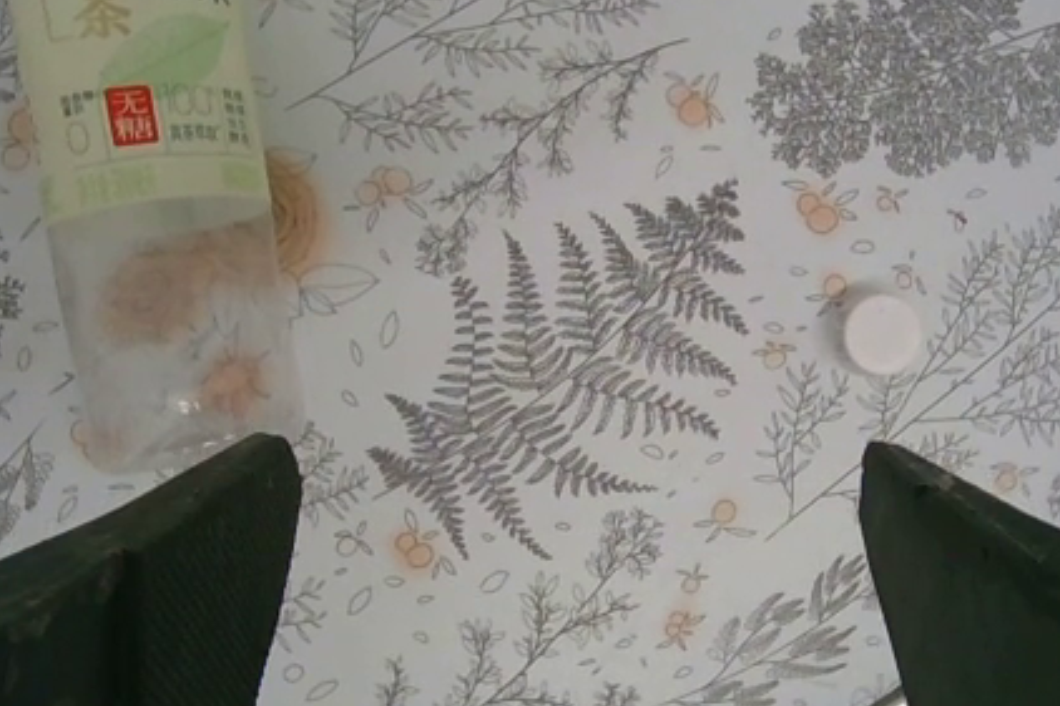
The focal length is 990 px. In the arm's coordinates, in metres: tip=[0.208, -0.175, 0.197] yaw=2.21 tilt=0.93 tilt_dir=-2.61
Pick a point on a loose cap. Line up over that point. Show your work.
Loose cap: pixel (875, 332)
Spot straight below the gripper: (501, 417)
Gap right in the image ≈ 0.127 m
Gap up in the image ≈ 0.029 m
Image right, in the arm's axes = (cos(yaw), sin(yaw)) = (cos(2.21), sin(2.21)) = (-0.597, 0.803)
Image up, in the arm's axes = (-sin(yaw), cos(yaw)) = (-0.803, -0.597)
Move = gap right × image right + gap up × image up = 0.127 × (-0.597, 0.803) + 0.029 × (-0.803, -0.597) = (-0.099, 0.085) m
New position = tip + move = (0.208, -0.175) + (-0.099, 0.085) = (0.109, -0.090) m
Length of the move = √((-0.099)² + 0.085²) = 0.130 m
Already lined up (within 0.02 m)? 0.130 ≥ 0.02, so no
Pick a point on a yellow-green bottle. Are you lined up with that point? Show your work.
Yellow-green bottle: pixel (126, 106)
Spot straight below the gripper: (501, 417)
Gap right in the image ≈ -0.105 m
Gap up in the image ≈ 0.087 m
Image right, in the arm's axes = (cos(yaw), sin(yaw)) = (cos(2.21), sin(2.21)) = (-0.597, 0.803)
Image up, in the arm's axes = (-sin(yaw), cos(yaw)) = (-0.803, -0.597)
Move = gap right × image right + gap up × image up = -0.105 × (-0.597, 0.803) + 0.087 × (-0.803, -0.597) = (-0.007, -0.136) m
New position = tip + move = (0.208, -0.175) + (-0.007, -0.136) = (0.201, -0.311) m
Length of the move = √((-0.007)² + (-0.136)²) = 0.136 m
Lined up (within 0.02 m)? 0.136 ≥ 0.02, so no
